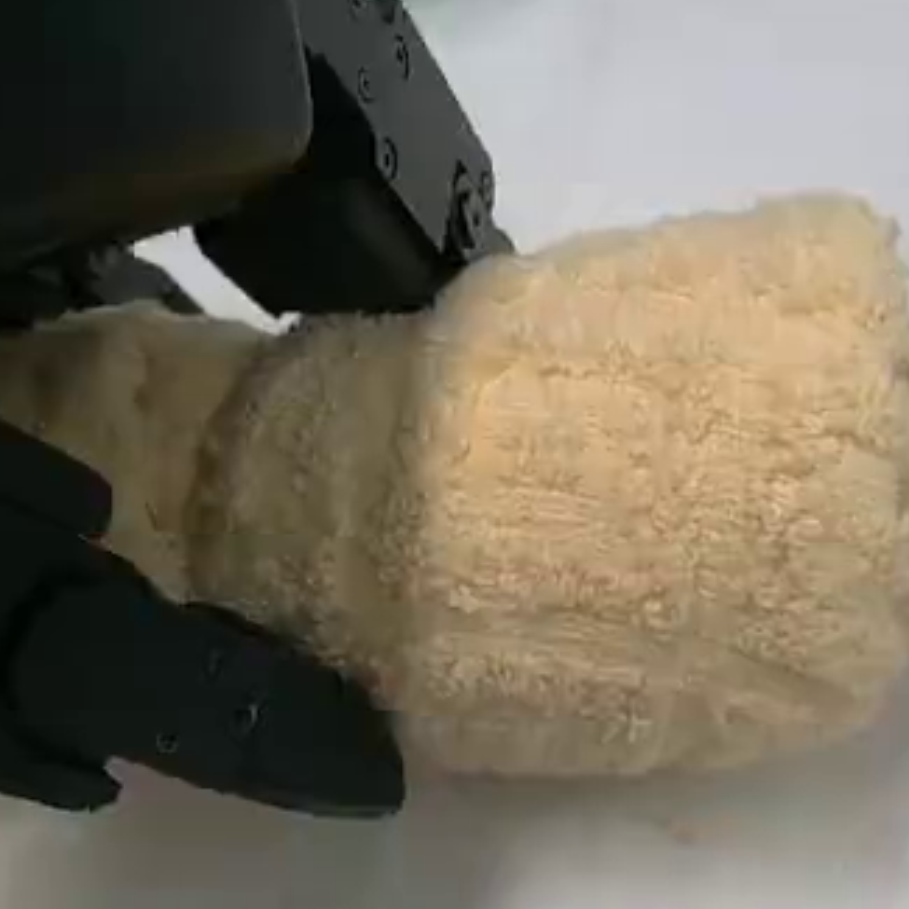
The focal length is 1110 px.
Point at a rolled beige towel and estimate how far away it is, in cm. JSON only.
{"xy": [650, 499], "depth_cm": 11.4}
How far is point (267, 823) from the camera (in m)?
0.155
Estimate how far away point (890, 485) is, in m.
0.111
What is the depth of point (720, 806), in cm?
13.7
